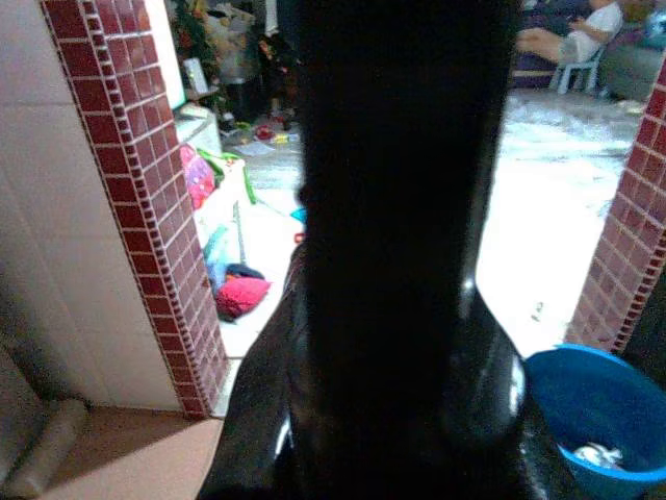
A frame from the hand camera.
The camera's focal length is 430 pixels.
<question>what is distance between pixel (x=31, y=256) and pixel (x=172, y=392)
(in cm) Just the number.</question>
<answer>40.9</answer>
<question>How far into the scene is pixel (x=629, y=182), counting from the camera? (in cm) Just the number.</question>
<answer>77.9</answer>
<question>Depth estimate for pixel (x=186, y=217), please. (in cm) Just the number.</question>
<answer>86.4</answer>
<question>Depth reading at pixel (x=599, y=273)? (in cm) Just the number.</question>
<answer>86.9</answer>
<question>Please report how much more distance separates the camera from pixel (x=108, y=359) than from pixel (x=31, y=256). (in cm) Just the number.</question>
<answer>13.0</answer>
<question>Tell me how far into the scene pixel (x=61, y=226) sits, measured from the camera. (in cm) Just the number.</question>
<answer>75.7</answer>
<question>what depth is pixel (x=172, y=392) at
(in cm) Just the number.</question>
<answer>97.1</answer>
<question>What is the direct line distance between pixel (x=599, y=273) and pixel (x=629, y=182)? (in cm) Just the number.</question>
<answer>19.5</answer>
